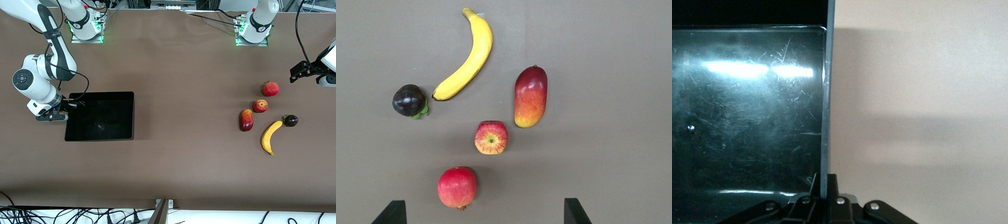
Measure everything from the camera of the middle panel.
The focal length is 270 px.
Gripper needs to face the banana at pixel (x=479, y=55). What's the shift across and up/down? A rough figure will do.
0.04 m left / 0.12 m up
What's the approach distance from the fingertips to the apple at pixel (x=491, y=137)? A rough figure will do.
0.34 m
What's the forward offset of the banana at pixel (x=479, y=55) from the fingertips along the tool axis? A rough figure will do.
0.36 m
